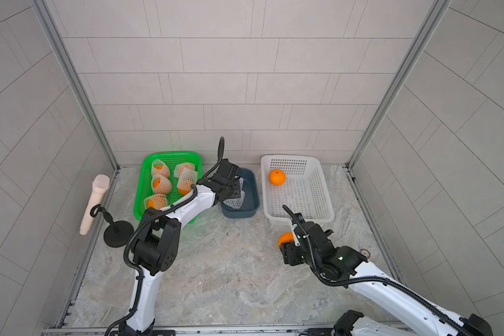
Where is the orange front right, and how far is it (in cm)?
(277, 177), 112.2 cm
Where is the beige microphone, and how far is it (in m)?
(100, 182), 0.763 m
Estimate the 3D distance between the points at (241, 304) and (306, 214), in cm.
45.8
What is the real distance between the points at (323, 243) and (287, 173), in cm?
59.5
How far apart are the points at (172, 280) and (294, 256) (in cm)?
42.9
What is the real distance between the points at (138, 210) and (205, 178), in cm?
36.3
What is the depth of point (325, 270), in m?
0.574
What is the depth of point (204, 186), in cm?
71.1
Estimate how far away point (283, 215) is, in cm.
104.0
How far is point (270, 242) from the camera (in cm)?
96.4
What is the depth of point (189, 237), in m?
0.976
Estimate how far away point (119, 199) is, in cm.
108.9
